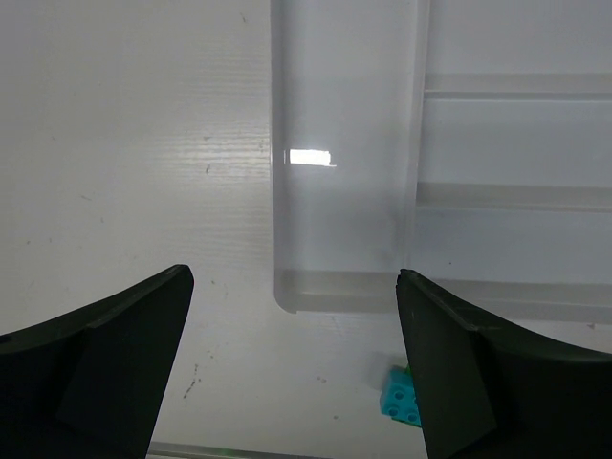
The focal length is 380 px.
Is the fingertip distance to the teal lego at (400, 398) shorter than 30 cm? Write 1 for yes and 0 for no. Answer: 1
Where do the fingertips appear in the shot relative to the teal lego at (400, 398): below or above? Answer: above
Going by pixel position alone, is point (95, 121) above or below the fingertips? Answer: above
